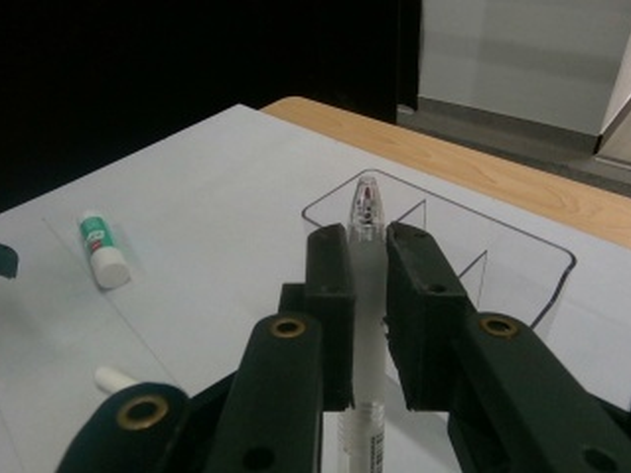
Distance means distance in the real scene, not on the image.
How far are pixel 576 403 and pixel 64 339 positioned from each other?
0.36 metres

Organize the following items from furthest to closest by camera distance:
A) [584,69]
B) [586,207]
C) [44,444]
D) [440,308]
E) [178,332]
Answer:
[584,69], [586,207], [178,332], [44,444], [440,308]

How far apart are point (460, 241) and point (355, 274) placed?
166mm

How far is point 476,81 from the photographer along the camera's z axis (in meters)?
1.73

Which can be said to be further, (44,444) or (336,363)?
(44,444)

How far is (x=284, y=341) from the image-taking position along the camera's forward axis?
2.64 inches

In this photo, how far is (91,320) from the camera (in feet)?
1.11

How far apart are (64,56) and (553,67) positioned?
151.3cm

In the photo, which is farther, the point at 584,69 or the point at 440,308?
the point at 584,69

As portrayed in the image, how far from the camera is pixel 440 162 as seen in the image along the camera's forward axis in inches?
19.13

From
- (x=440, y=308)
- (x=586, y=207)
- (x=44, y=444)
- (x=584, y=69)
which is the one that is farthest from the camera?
(x=584, y=69)

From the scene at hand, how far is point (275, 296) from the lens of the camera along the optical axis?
332mm

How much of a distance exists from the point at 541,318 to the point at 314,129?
17.90 inches

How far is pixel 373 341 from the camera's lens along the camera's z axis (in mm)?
91

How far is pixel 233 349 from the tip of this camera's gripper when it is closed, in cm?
21.2

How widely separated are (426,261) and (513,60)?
178.6 cm

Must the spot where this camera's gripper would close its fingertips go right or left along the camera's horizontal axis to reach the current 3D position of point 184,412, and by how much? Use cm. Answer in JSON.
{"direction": "left", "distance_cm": 2.9}

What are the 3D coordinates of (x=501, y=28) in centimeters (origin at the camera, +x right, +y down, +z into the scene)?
(68.6, -76.4, 154.3)

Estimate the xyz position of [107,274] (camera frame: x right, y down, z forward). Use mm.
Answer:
(-170, 32, 355)

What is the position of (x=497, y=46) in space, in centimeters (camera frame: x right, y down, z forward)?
(69.1, -71.9, 158.9)

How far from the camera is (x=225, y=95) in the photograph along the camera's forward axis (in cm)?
123.9

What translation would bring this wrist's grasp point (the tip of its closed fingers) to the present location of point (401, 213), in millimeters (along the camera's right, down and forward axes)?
(39, -20, 144)

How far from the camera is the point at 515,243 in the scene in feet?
0.70

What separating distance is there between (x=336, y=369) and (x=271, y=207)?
0.35 metres

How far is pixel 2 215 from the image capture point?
18.64 inches

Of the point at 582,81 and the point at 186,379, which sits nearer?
the point at 186,379

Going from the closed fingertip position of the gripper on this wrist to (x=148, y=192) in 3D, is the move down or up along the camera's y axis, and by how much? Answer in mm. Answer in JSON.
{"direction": "up", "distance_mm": 55}
